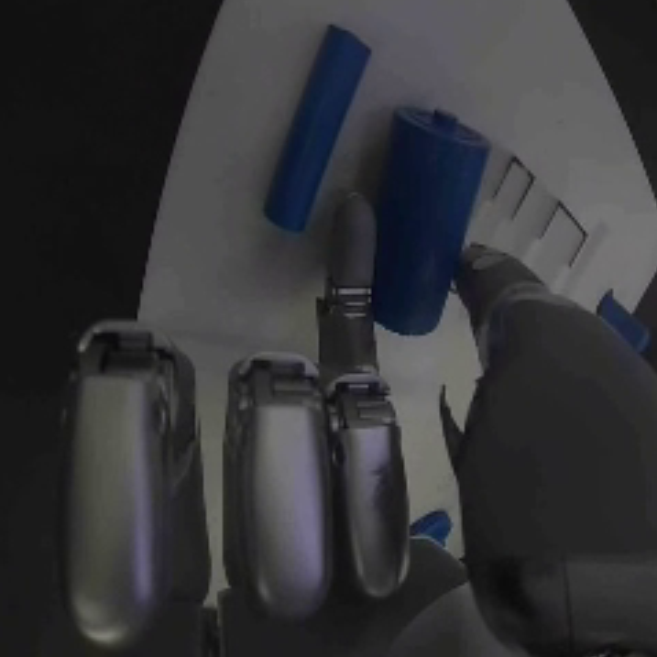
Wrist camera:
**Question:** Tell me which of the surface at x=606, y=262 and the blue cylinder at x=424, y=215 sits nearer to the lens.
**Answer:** The blue cylinder at x=424, y=215.

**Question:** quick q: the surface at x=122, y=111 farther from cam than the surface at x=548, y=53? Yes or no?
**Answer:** No.

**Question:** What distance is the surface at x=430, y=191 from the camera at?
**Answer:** 108 mm.

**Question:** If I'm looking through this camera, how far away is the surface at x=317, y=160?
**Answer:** 107 mm.

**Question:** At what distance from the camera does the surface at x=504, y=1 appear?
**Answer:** 111 mm.

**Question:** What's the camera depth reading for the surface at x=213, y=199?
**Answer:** 116 mm.

